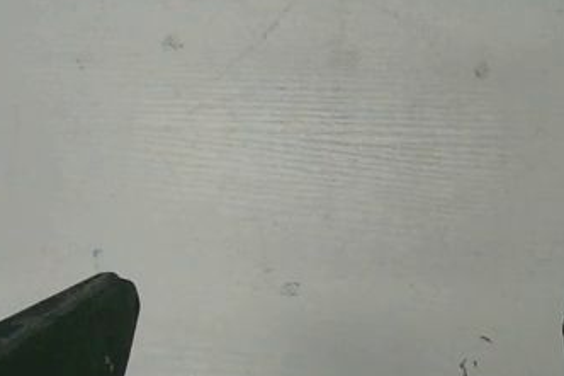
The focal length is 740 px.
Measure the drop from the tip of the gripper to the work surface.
Around 172 mm.
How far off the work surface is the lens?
Around 322 mm.
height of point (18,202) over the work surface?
Around 0 mm.
